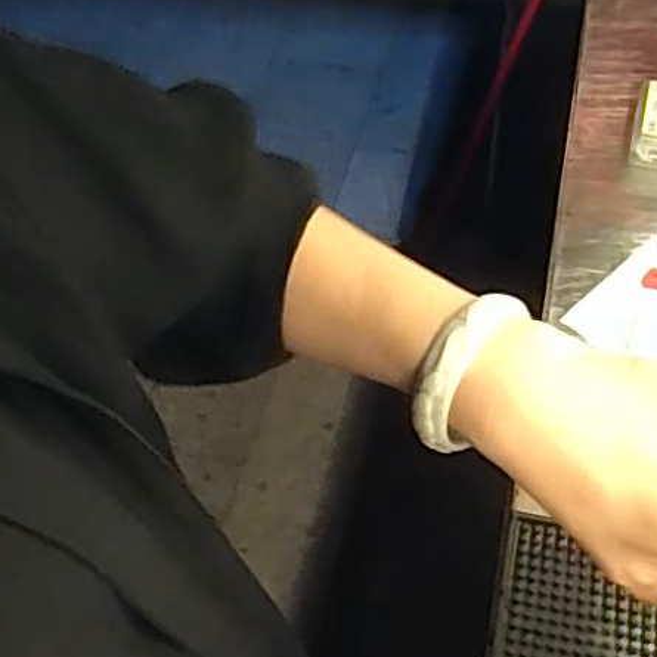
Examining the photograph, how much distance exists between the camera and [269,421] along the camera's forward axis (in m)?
1.536

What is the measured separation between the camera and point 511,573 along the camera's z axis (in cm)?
52.9

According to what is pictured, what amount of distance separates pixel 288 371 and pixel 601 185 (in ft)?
2.910

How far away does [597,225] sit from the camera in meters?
0.698

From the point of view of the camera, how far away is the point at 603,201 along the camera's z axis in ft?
2.348

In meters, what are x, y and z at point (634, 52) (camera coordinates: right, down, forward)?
(0.296, -0.267, 0.815)

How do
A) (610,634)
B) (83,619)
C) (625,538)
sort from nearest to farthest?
(83,619) < (625,538) < (610,634)

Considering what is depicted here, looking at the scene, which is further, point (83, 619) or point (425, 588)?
point (425, 588)

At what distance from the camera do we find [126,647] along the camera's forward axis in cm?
26.2

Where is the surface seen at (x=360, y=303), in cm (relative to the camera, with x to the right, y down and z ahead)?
(1.3, -1.0, 33.5)

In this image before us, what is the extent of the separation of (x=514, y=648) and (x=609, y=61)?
0.568 meters

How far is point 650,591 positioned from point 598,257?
1.354 feet

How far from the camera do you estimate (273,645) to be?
393 mm

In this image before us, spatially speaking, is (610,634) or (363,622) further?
(363,622)

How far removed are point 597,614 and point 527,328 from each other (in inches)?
10.86

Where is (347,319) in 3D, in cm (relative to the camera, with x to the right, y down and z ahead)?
(0.8, -0.3, 33.4)

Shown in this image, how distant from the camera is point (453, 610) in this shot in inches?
30.12

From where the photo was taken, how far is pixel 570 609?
507 millimetres

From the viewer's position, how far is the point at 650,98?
733 mm

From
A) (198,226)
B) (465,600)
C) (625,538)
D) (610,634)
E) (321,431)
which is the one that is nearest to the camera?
(625,538)

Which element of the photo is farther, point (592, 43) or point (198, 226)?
point (592, 43)

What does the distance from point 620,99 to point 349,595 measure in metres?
0.528

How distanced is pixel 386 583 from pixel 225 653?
18.89 inches
